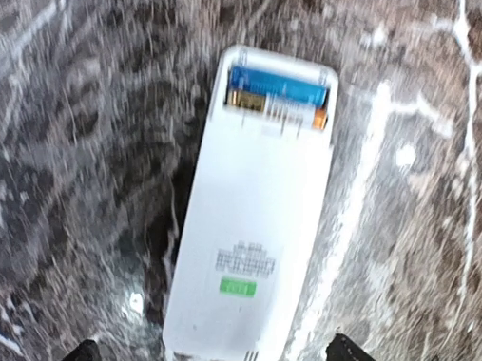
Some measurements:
Which direction should the gripper move sideways to line up with the blue battery at pixel column 259, row 83? -> right
Is the direct distance between the green label at pixel column 236, row 287 and the gripper's fingertips over 2 centimetres? (Y/N) -> Y.
Relative to where the green label at pixel column 236, row 287 is in the frame, is the blue battery at pixel column 259, row 83 up or down? -> up
